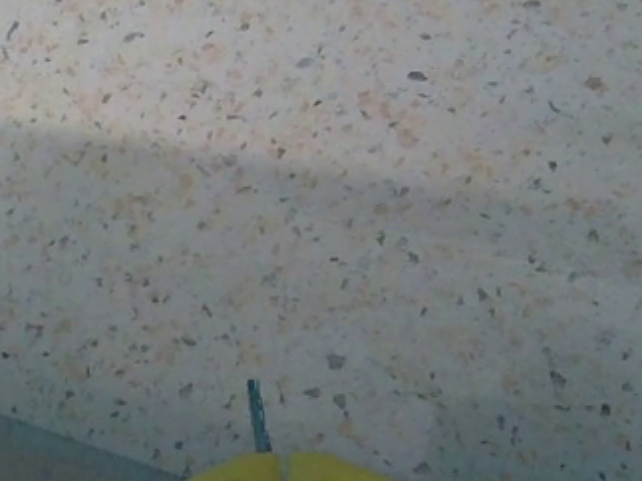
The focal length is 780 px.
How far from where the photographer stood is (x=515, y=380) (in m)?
0.169

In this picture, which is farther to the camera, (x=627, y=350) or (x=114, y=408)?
(x=114, y=408)

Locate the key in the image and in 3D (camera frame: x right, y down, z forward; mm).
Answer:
(257,414), at (-15, 40, 181)

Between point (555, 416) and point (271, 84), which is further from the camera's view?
point (271, 84)

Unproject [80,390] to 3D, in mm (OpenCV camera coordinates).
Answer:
(-62, 38, 198)

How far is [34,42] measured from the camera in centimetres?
22.2

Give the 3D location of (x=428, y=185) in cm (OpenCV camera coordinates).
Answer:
(2.4, -1.3, 18.1)

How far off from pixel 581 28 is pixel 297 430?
0.112m

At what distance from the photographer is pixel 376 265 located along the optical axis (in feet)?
0.595

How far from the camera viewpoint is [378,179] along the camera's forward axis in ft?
0.606

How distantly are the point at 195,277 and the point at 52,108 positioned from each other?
0.068m

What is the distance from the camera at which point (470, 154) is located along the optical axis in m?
0.179

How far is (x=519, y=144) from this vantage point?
177mm

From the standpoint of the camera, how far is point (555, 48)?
0.583ft

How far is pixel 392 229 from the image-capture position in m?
0.182

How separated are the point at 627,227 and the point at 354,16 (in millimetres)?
81

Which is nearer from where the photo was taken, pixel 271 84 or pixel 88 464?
pixel 88 464

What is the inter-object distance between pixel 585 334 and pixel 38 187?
0.478 ft
